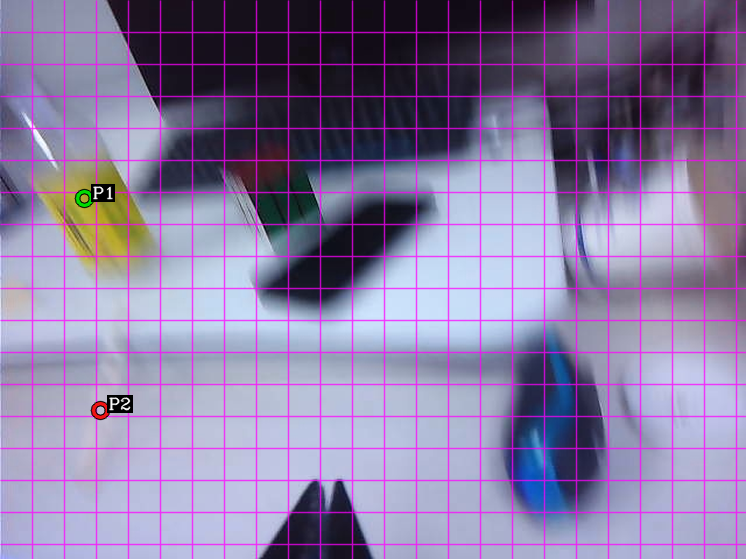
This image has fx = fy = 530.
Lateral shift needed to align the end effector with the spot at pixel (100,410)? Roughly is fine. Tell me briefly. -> Roughly 23 centimetres left.
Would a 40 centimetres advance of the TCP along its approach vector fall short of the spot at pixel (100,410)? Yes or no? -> no
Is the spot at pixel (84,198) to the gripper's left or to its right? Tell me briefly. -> Should be left.
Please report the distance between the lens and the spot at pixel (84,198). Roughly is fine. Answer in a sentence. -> I'd estimate 44 centimetres.
